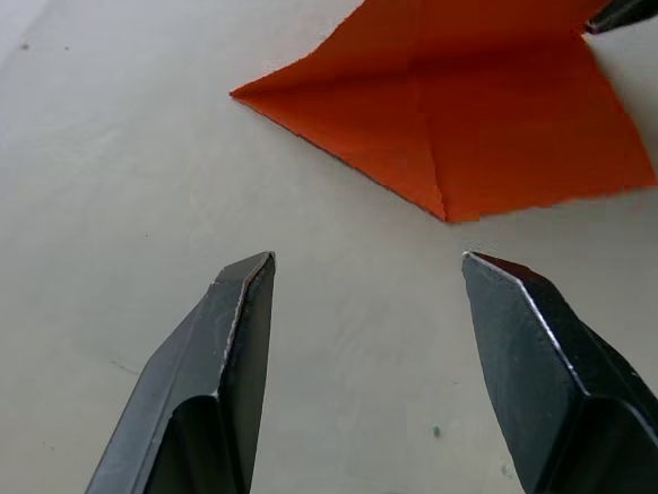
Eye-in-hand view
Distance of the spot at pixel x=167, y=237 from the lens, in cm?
Depth: 17.8 cm.
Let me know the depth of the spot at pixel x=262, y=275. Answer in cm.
It's about 8.2 cm away.
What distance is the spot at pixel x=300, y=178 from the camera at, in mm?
Looks like 182 mm.
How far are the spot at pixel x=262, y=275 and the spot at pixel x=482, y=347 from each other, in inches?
My estimate is 1.8 in.
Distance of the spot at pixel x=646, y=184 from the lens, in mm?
Roughly 165 mm.
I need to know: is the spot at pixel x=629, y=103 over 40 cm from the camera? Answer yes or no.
no
